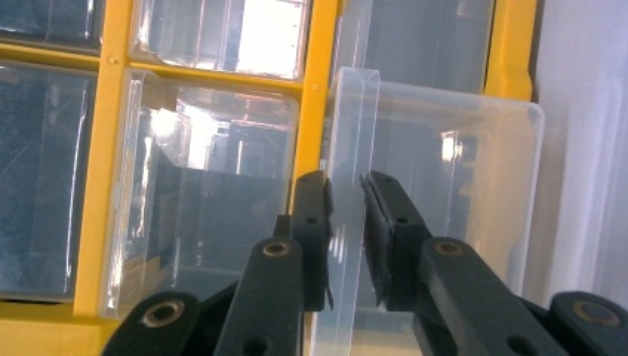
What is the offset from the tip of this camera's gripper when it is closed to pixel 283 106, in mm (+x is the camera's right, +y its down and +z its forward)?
(-26, -43, 53)

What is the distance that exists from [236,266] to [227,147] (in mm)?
63

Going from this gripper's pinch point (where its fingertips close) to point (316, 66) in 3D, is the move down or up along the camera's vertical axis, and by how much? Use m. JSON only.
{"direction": "up", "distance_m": 0.060}

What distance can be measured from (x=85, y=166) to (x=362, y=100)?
0.140 meters

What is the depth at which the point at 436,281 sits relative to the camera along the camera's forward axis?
0.061 m

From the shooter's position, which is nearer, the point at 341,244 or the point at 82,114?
the point at 341,244

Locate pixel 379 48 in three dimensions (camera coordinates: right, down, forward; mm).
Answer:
(34, -66, 162)

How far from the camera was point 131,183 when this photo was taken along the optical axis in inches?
5.93

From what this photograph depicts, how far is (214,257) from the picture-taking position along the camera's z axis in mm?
172

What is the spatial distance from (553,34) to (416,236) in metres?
0.147

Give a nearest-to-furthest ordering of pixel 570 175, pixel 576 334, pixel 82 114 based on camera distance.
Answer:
pixel 576 334, pixel 570 175, pixel 82 114

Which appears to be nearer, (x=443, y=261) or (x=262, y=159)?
(x=443, y=261)

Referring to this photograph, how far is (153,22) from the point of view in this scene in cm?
15.2

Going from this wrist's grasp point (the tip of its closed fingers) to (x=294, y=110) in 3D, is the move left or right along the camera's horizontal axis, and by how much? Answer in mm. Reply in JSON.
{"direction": "left", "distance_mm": 20}

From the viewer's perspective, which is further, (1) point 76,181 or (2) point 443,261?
(1) point 76,181

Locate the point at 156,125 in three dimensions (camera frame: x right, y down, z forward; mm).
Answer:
(-80, -27, 164)

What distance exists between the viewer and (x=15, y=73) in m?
0.151

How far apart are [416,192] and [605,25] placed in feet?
0.327

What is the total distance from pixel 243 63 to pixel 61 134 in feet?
0.310

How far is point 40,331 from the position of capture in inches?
5.56

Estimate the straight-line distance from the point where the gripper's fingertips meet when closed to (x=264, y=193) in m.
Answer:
0.067

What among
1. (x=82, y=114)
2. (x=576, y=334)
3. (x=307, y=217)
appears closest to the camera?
(x=576, y=334)

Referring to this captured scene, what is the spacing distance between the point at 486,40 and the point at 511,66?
20 mm

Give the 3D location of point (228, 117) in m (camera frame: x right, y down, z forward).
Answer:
(-0.043, -0.031, 0.166)

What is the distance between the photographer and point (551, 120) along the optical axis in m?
0.146

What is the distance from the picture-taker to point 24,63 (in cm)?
15.1

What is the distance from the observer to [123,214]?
0.489 feet
